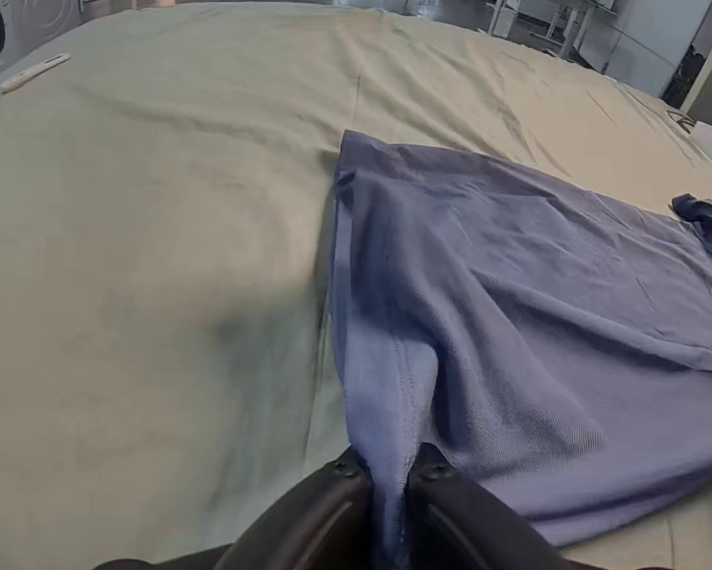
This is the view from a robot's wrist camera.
Tell me the distance from the viewpoint to point (x=210, y=430). No need to be exact.
Answer:
About 157 mm.
Give me the depth of point (x=586, y=382). No need to be exact.
Answer:
About 169 mm.
Determine whether point (x=596, y=211) is positioned at a distance of less than 600 mm from the camera.
Answer:
Yes.
Tell me how far into the scene point (x=245, y=339) sits, measured from the camera. No need to be exact.
Answer:
About 189 mm.
